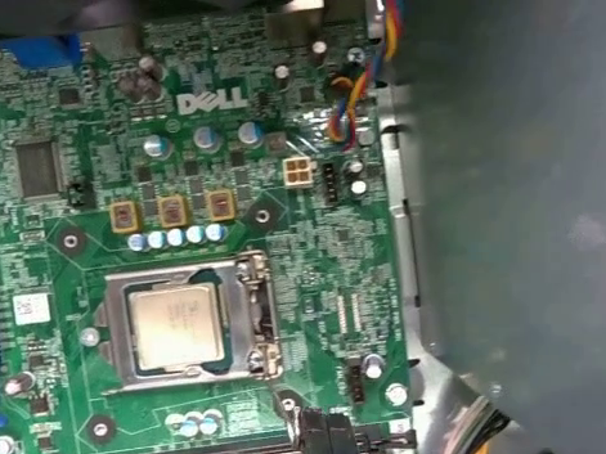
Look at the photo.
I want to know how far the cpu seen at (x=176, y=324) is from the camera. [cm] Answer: 19.7 centimetres
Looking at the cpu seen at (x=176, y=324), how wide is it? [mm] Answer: 35 millimetres
